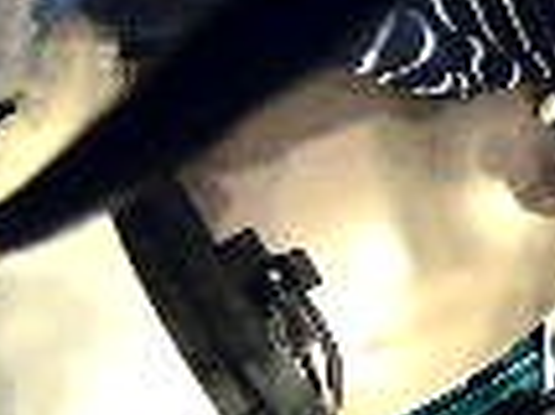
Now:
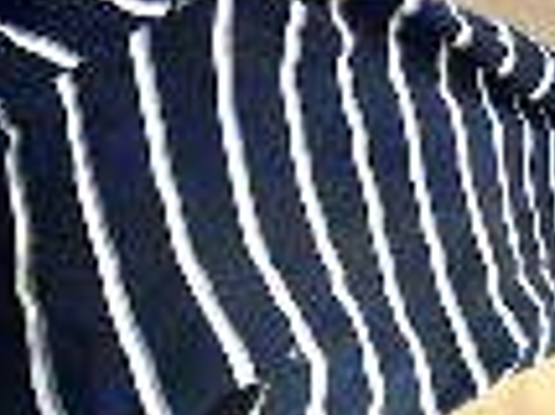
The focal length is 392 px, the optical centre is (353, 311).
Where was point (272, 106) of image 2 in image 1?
out of view
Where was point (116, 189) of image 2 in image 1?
moved
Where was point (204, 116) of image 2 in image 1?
out of view
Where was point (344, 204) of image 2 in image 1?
out of view
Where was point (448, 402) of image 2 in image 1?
moved
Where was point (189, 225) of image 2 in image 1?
out of view
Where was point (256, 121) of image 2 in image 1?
out of view
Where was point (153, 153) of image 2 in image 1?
out of view
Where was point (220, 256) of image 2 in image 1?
out of view
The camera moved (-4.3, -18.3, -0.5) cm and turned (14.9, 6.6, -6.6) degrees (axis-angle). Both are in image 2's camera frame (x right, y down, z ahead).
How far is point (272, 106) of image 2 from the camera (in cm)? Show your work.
Match in image 1: out of view, so can't triangulate
Depth ≈ 14.3 cm
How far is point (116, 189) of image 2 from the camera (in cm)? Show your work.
Match in image 1: it moved, so can't triangulate
Depth ≈ 11.8 cm
